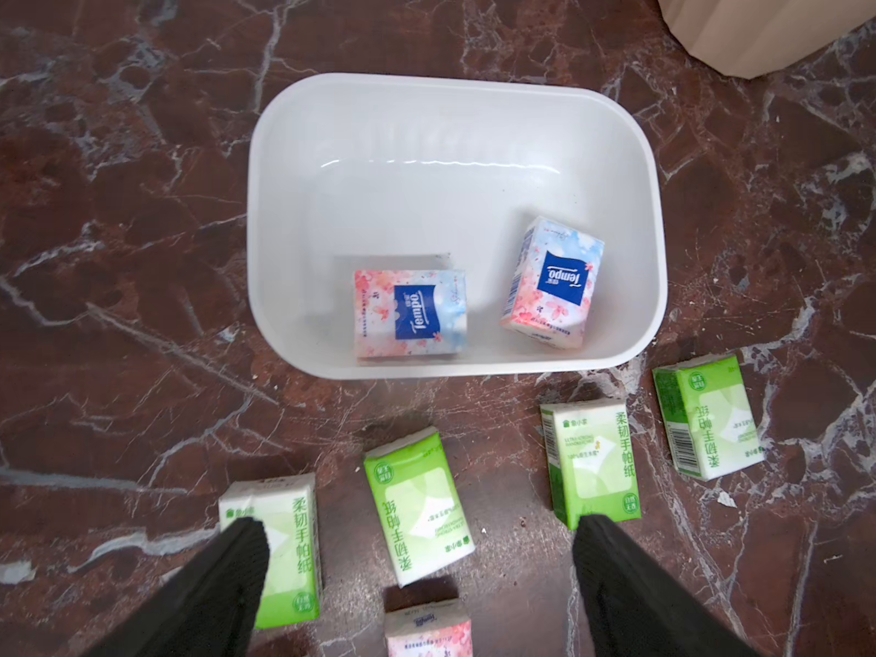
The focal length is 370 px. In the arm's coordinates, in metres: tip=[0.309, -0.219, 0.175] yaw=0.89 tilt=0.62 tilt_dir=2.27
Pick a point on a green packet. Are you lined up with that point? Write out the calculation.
Green packet: at (408, 471)
Spot straight below the gripper: (388, 441)
Error right in the image ≈ 0.012 m
Error up in the image ≈ -0.015 m
Image right, in the arm's axes = (cos(yaw), sin(yaw)) = (cos(0.89), sin(0.89)) = (0.629, 0.777)
Image up, in the arm's axes = (-sin(yaw), cos(yaw)) = (-0.777, 0.629)
Move = error right * image right + error up * image up = 0.012 * (0.629, 0.777) + (-0.015) * (-0.777, 0.629) = (0.019, 0.000) m
Target = tip + move = (0.309, -0.219) + (0.019, 0.000) = (0.328, -0.219) m
Length of the move = sqrt(0.019^2 + 0.000^2) = 0.019 m
Lined up (within 0.02 m)? 0.019 < 0.02, so yes
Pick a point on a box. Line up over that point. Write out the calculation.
Box: at (587, 427)
Spot straight below the gripper: (388, 441)
Error right in the image ≈ 0.132 m
Error up in the image ≈ 0.008 m
Image right, in the arm's axes = (cos(yaw), sin(yaw)) = (cos(0.89), sin(0.89)) = (0.629, 0.777)
Image up, in the arm's axes = (-sin(yaw), cos(yaw)) = (-0.777, 0.629)
Move = error right * image right + error up * image up = 0.132 * (0.629, 0.777) + 0.008 * (-0.777, 0.629) = (0.077, 0.108) m
Target = tip + move = (0.309, -0.219) + (0.077, 0.108) = (0.386, -0.111) m
Length of the move = sqrt(0.077^2 + 0.108^2) = 0.133 m
Already lined up (within 0.02 m)? 0.133 >= 0.02, so no
